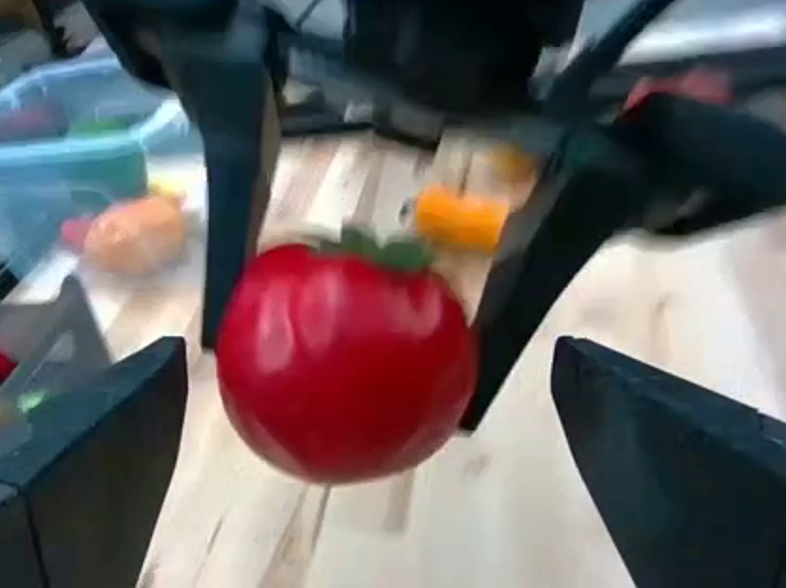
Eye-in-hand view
Forward gap along the gripper's pointing direction between gripper tips and the tomato located at <346, 369> (cm)? Format: JSON
Answer:
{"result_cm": 1.8}
Give the lateral move that would center the gripper on the tomato located at <346, 369>. In cm, please. Format: JSON Positive means right.
Answer:
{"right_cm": -0.4}
Which way, up or down in its own camera frame, should the end effector shift to point directly at the tomato located at <346, 369>? Format: JSON
Answer:
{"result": "down"}
